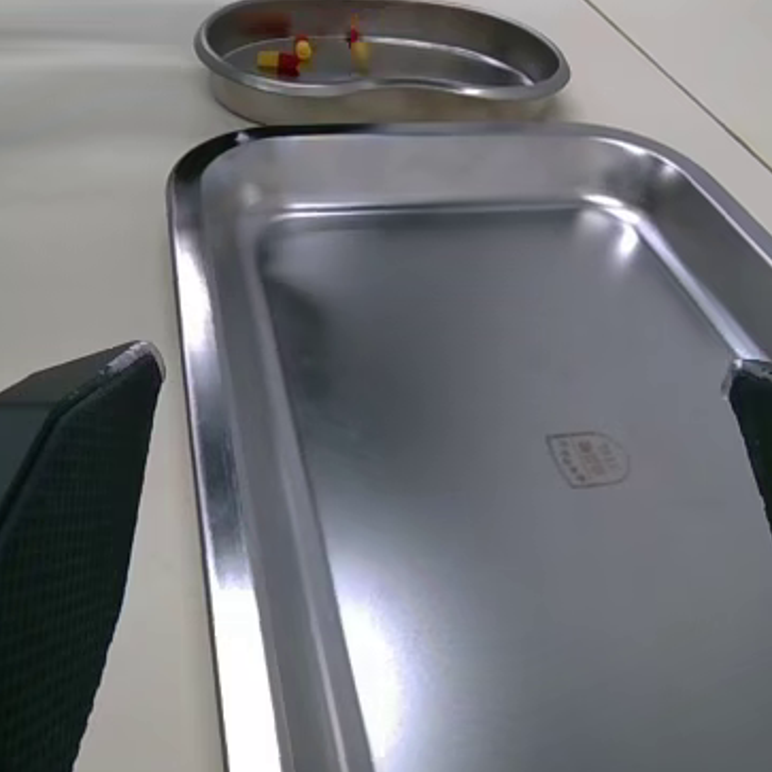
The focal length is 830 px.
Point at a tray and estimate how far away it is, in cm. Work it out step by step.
Position in the image: (449, 60)
Opposite edges: (200, 58), (562, 58)
Size in pixels = 562 - 200 = 362 px
True size ≈ 17.4 cm
Depth = focal length * true size / size in pixels = 830 * 17.4 / 362 = 39.9 cm
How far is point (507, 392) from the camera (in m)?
0.254
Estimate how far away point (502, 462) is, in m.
0.233
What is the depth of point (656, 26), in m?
0.523
